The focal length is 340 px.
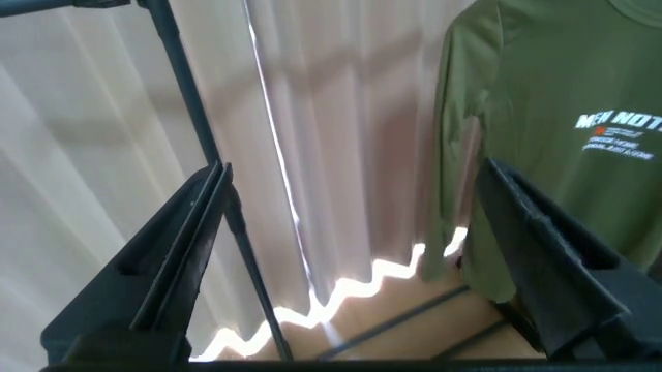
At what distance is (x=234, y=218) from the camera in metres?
0.523

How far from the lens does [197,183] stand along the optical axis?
141 millimetres

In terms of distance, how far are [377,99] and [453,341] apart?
0.819 metres

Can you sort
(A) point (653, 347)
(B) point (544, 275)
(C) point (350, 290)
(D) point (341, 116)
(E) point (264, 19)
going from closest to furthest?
(A) point (653, 347) < (B) point (544, 275) < (E) point (264, 19) < (D) point (341, 116) < (C) point (350, 290)

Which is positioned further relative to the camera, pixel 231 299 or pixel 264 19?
pixel 231 299

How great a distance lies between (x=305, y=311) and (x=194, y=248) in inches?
45.85

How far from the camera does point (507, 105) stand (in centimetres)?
52.1

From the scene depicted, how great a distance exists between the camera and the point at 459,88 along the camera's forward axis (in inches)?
21.25

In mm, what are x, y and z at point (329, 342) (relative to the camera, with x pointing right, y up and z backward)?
(9, -527, -1131)

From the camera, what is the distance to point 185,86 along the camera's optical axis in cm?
38.9

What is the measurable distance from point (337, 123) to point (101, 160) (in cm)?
49.8

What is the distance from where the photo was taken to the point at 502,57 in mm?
494

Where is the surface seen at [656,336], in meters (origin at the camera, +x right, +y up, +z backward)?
(0.081, -0.037, -0.082)

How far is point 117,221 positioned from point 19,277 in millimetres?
246

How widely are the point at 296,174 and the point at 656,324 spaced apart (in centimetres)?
76.3

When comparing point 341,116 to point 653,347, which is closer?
point 653,347

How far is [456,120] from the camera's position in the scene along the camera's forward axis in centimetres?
57.4

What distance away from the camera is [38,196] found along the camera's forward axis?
0.656 m

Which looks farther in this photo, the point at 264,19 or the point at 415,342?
the point at 415,342

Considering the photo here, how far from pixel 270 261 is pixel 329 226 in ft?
0.680

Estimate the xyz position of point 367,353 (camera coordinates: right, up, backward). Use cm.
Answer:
(13.2, -54.3, -108.6)

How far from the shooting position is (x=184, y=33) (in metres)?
0.599

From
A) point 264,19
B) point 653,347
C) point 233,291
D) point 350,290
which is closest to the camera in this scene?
point 653,347
